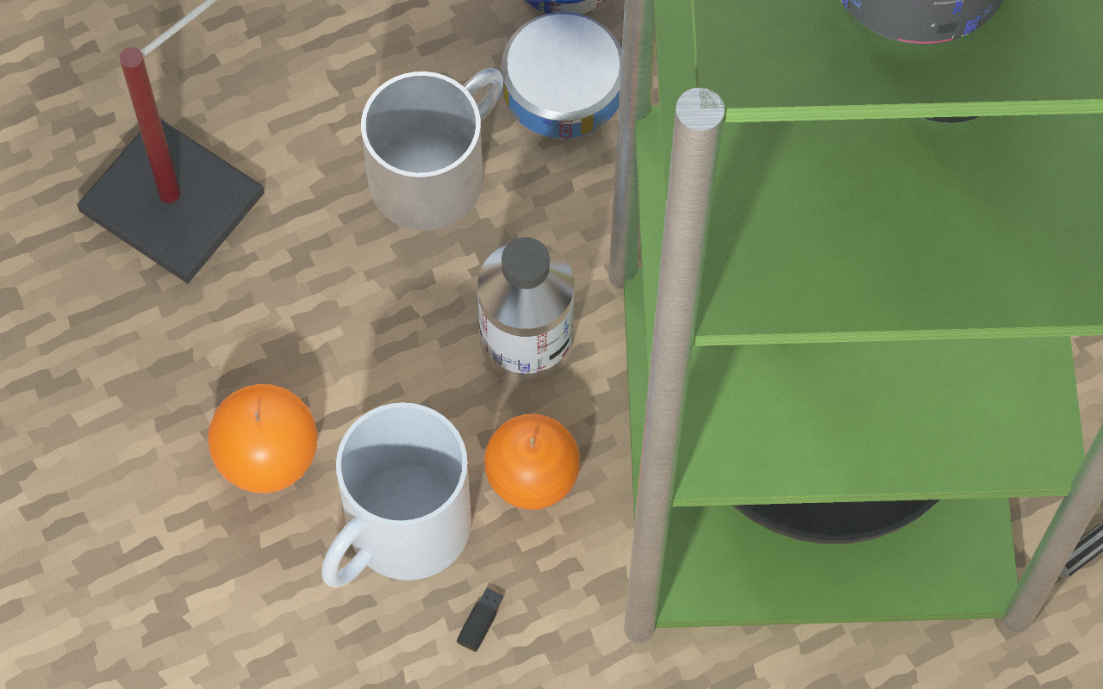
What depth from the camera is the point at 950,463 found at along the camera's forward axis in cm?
147.8

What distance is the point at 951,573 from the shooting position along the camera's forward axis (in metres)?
1.69

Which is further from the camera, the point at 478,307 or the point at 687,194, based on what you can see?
the point at 478,307

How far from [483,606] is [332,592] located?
99mm

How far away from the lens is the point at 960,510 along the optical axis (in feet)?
5.60

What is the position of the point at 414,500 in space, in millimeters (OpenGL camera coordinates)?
(-89, -101, -1716)

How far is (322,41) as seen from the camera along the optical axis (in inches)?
73.11

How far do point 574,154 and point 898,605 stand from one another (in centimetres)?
38.7

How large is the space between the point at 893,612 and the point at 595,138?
0.39 m

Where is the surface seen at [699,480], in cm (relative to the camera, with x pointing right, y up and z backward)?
(8.2, -7.6, -147.4)

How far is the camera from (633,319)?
176.0cm

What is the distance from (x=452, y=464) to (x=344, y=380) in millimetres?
115

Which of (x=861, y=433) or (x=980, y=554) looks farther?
(x=980, y=554)

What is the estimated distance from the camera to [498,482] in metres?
1.68

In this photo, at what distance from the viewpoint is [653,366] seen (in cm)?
128.4

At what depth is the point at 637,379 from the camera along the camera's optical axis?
174.3 cm

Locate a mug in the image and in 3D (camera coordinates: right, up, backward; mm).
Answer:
[401, 484], at (-98, -91, -1721)

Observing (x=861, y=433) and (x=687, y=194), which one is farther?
(x=861, y=433)
